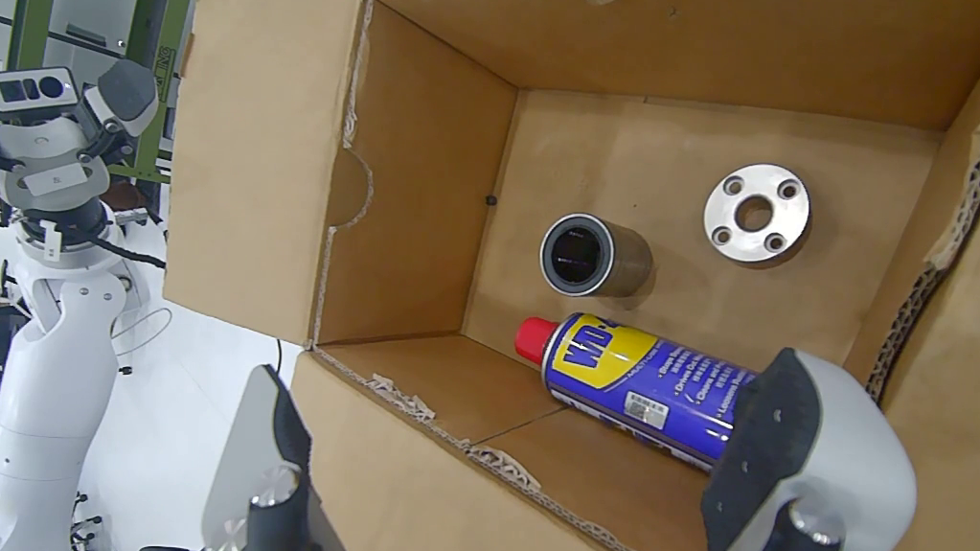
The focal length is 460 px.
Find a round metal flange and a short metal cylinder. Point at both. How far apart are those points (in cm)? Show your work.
Round metal flange: at (755, 216), depth ~ 28.5 cm
Short metal cylinder: at (577, 241), depth ~ 30.2 cm
Gap in the image plane ~ 11.3 cm
Depth gap = 30.2 - 28.5 = 1.7 cm
Straight-line distance = sqrt(gap in the image plane**2 + depth gap**2) = sqrt(11.3**2 + 1.7**2) = 11.4 cm
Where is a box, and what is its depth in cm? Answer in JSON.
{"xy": [602, 36], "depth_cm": 24.2}
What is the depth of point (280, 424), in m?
0.097
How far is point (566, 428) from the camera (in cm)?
29.1
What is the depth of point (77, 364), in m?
0.395
